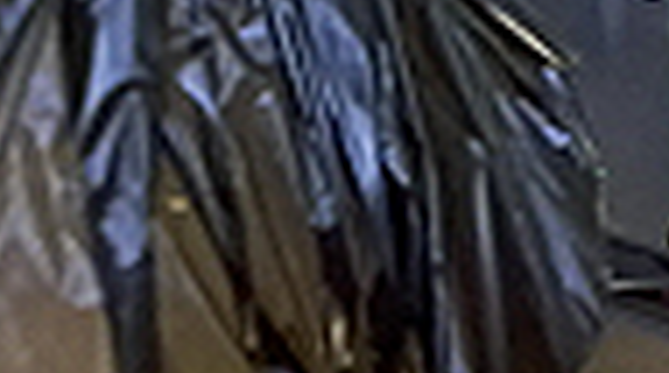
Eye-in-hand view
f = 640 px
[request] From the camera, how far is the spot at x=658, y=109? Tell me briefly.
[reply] Measured from the camera, the spot at x=658, y=109 is 583 mm away.
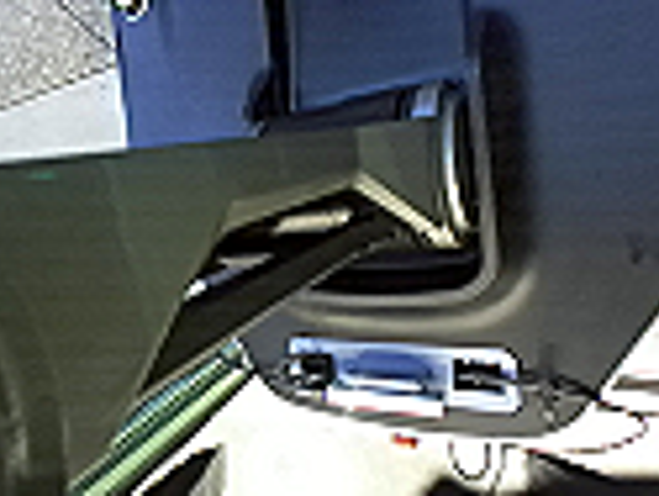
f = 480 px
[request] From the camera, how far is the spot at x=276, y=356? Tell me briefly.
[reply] Measured from the camera, the spot at x=276, y=356 is 527 mm away.
